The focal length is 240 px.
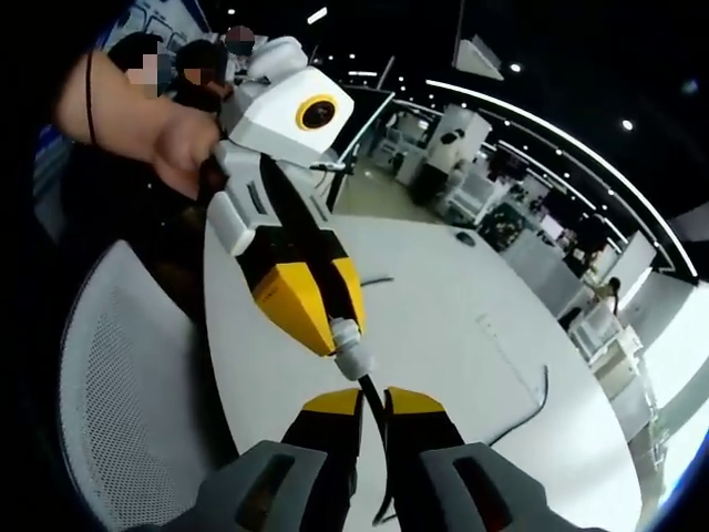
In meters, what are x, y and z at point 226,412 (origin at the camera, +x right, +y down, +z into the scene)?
(-0.167, 0.165, 0.210)

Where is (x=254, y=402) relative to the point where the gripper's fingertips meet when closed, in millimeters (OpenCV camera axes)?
(-142, 96, 111)

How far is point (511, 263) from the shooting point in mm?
1017

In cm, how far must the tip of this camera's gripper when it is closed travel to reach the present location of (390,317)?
32.3

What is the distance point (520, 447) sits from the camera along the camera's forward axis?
29.3 centimetres

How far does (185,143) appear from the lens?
0.348ft

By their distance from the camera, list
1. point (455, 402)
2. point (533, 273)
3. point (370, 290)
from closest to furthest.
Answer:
point (455, 402) → point (370, 290) → point (533, 273)

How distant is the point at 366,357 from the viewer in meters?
0.114

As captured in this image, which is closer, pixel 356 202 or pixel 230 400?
pixel 230 400

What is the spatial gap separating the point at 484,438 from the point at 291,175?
1.533ft

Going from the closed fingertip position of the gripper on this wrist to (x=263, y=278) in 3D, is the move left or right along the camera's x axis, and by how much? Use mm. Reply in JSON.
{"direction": "left", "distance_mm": 52}

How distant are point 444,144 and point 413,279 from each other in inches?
128.13

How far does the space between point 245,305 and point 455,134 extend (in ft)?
11.798

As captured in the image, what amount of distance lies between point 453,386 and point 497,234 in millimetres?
2654

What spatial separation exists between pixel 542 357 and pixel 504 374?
26.0 cm

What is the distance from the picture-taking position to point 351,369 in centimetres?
11.2

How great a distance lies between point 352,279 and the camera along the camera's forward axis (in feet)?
0.456

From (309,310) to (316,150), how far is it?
11.7cm

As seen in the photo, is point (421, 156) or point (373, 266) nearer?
point (373, 266)

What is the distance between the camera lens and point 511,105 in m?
2.785

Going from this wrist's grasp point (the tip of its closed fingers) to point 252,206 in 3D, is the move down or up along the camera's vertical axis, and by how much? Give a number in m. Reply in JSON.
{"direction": "up", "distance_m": 0.097}

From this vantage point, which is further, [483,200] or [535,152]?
[535,152]

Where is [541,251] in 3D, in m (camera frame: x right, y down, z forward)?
(0.866, -0.121, 0.918)

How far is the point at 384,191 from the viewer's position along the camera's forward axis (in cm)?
343.1

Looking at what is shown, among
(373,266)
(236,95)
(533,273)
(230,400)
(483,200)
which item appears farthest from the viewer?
(483,200)

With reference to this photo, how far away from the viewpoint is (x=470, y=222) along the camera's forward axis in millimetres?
2659

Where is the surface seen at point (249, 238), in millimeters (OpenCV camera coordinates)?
(-56, -18, 103)
